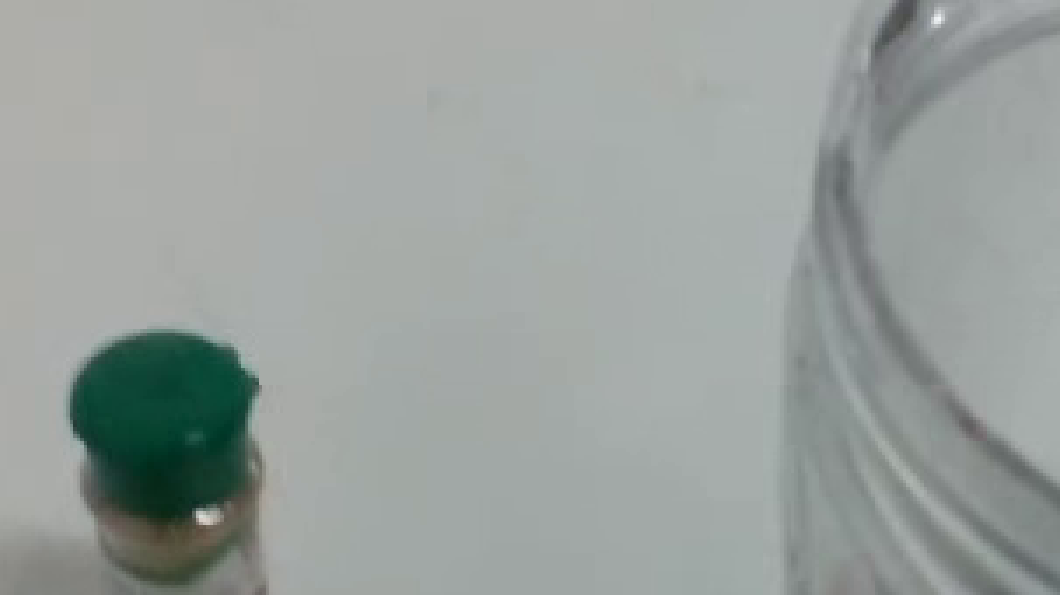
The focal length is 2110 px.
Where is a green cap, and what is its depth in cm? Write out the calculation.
Location: (159, 400)
Edges: (164, 334), (164, 516)
Size in the image = 516 − 334 = 182 px
Physical size ≈ 3.9 cm
Distance from the camera = focal length × physical size ÷ size in the image = 2110 × 3.9 ÷ 182 = 45.2 cm
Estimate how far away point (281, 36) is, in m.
0.673
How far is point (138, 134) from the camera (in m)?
0.638
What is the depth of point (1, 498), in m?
0.547
